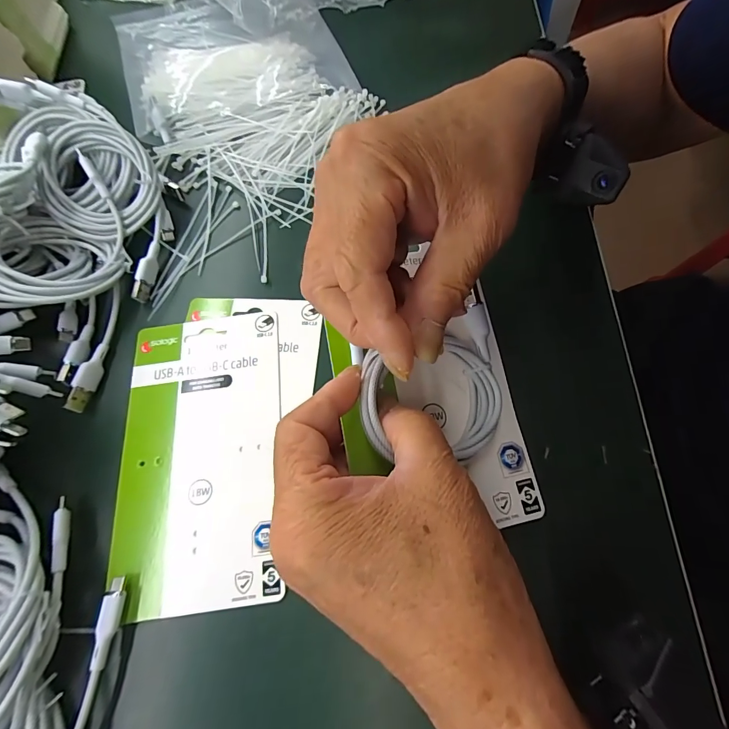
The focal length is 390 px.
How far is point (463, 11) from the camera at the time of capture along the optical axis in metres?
0.395

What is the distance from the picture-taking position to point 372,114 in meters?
0.349

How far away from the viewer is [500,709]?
0.126 m

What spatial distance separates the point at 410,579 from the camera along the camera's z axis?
0.442 ft

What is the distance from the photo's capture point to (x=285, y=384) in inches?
10.58

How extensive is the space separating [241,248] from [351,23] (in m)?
0.275

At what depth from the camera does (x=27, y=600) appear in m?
0.204

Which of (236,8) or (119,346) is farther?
(236,8)

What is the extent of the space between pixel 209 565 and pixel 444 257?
0.210m

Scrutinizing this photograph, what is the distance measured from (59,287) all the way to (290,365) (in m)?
0.157

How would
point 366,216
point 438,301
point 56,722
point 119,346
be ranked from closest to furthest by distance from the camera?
point 366,216 < point 438,301 < point 56,722 < point 119,346

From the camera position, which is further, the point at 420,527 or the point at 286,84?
the point at 286,84

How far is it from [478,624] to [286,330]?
207mm

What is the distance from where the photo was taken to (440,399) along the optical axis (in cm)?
22.0

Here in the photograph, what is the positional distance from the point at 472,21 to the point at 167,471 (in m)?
0.505

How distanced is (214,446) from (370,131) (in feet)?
0.665

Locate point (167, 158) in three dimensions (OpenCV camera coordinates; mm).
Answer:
(-167, -177, 336)

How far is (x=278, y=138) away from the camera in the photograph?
1.103 feet

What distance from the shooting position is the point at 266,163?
33.0 cm

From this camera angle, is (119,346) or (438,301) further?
(119,346)

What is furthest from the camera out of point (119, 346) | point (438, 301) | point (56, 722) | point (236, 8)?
point (236, 8)

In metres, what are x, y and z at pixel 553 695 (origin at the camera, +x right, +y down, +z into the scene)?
(0.061, 0.106, 0.129)

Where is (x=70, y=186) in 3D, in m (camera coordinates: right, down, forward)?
(-0.236, -0.145, 0.323)
